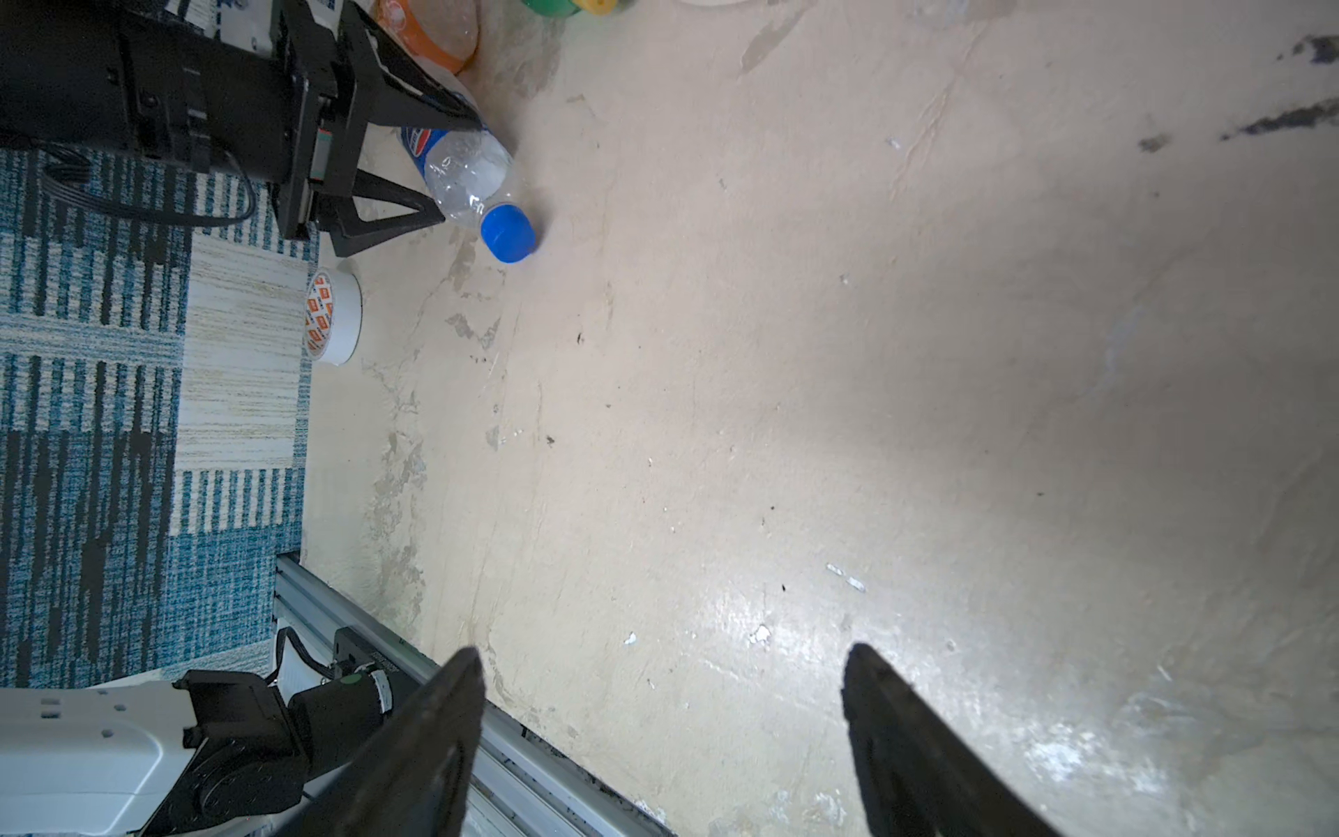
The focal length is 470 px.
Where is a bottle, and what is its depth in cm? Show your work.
Position in the image: (462, 161)
Edges: (439, 206), (511, 166)
Size in the image = sqrt((511 - 439)^2 + (206 - 166)^2) = 82 px
True size: about 5.4 cm
Distance from the camera = focal length * true size / size in the image = 470 * 5.4 / 82 = 31.0 cm
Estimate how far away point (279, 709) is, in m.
0.351
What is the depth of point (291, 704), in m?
0.376
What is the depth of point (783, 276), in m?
0.217
